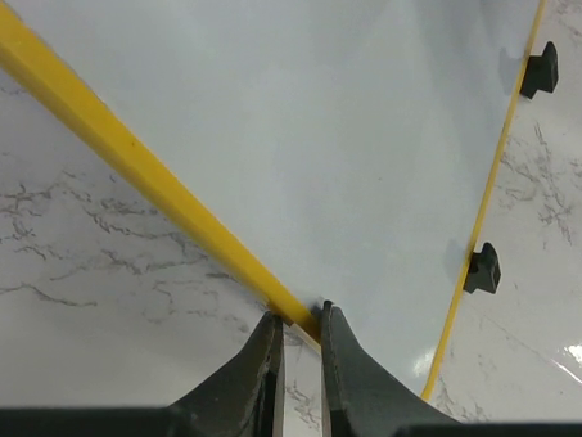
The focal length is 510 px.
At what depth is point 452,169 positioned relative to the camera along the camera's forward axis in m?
0.224

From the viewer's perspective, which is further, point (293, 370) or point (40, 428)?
point (293, 370)

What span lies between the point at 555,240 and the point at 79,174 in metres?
0.278

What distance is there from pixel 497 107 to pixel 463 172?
60 mm

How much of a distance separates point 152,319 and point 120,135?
0.477 feet

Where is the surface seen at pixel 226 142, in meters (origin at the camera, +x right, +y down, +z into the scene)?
(-0.015, -0.017, 0.118)

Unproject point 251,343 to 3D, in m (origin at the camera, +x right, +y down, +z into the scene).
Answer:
(-0.009, 0.030, 0.118)

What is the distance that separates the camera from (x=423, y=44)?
189 mm

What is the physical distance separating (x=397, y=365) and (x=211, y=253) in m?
0.117

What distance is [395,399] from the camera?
0.279ft

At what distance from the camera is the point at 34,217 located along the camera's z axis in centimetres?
21.8

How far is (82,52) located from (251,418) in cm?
6.8

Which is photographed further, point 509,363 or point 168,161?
point 509,363

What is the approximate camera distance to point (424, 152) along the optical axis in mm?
200

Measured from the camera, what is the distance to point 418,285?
20.7 cm

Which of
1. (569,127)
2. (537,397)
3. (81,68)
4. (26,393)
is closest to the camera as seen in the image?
(81,68)

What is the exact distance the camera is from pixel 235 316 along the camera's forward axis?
0.769 feet

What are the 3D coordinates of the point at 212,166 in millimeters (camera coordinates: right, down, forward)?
(-18, -12, 115)

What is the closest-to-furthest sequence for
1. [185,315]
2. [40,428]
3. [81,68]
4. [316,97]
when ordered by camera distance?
1. [40,428]
2. [81,68]
3. [316,97]
4. [185,315]

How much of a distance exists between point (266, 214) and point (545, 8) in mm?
344

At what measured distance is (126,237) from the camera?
228 millimetres

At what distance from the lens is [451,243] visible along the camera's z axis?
232 mm

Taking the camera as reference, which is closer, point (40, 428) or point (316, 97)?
point (40, 428)
